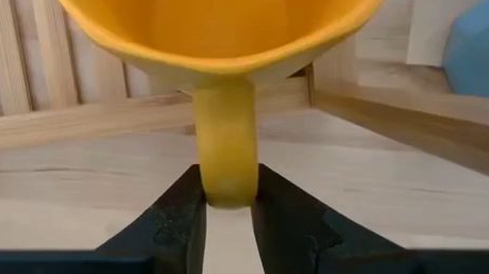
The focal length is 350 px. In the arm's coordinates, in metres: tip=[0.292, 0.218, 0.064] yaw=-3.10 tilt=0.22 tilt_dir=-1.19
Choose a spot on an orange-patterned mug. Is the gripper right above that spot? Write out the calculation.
Orange-patterned mug: at (218, 2)
Going straight down, the gripper lands at: (232, 175)
Gap right in the image ≈ -0.005 m
Gap up in the image ≈ 0.060 m
Image right, in the arm's axes = (cos(yaw), sin(yaw)) = (cos(-3.10), sin(-3.10)) = (-0.999, -0.042)
Image up, in the arm's axes = (-sin(yaw), cos(yaw)) = (0.042, -0.999)
Move = gap right × image right + gap up × image up = -0.005 × (-0.999, -0.042) + 0.060 × (0.042, -0.999) = (0.008, -0.060) m
Target = tip + move = (0.292, 0.218) + (0.008, -0.060) = (0.300, 0.158) m
Distance to move = √(0.008² + (-0.060)²) = 0.061 m
Lined up (within 0.02 m)? 0.061 ≥ 0.02, so no
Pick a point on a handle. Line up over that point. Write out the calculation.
Handle: at (225, 99)
Going straight down, the gripper lands at: (232, 175)
Gap right in the image ≈ -0.002 m
Gap up in the image ≈ 0.026 m
Image right, in the arm's axes = (cos(yaw), sin(yaw)) = (cos(-3.10), sin(-3.10)) = (-0.999, -0.042)
Image up, in the arm's axes = (-sin(yaw), cos(yaw)) = (0.042, -0.999)
Move = gap right × image right + gap up × image up = -0.002 × (-0.999, -0.042) + 0.026 × (0.042, -0.999) = (0.003, -0.026) m
Target = tip + move = (0.292, 0.218) + (0.003, -0.026) = (0.295, 0.192) m
Distance to move = √(0.003² + (-0.026)²) = 0.026 m
Already lined up (within 0.02 m)? 0.026 ≥ 0.02, so no
